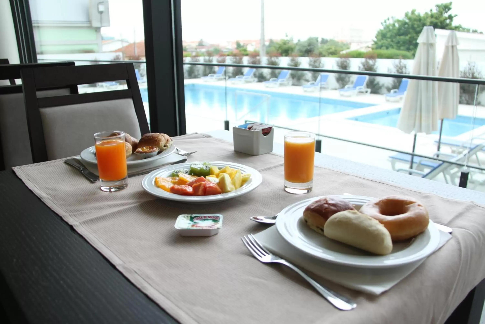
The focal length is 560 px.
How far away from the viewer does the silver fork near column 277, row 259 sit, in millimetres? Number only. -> 839
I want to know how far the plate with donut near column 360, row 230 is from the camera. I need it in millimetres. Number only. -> 817
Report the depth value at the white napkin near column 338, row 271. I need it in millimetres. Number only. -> 805
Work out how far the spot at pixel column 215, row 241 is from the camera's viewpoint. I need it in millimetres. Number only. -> 918
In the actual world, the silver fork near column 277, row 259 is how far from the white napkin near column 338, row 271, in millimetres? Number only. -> 94
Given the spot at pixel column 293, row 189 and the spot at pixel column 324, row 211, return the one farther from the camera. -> spot at pixel column 293, row 189
